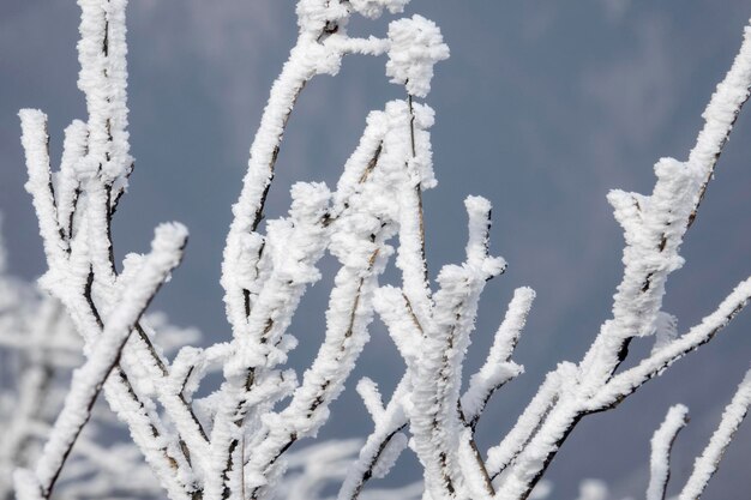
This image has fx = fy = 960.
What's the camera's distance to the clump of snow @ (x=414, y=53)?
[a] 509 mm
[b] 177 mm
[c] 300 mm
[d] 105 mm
a
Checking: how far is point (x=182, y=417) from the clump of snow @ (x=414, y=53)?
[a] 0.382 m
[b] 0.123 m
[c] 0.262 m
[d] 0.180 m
c
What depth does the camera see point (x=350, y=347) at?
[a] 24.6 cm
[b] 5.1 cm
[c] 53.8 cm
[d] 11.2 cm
c
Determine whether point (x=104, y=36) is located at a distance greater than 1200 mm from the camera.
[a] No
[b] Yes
a
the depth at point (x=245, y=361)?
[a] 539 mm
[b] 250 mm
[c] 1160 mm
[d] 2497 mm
a
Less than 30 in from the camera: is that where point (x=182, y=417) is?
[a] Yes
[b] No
a
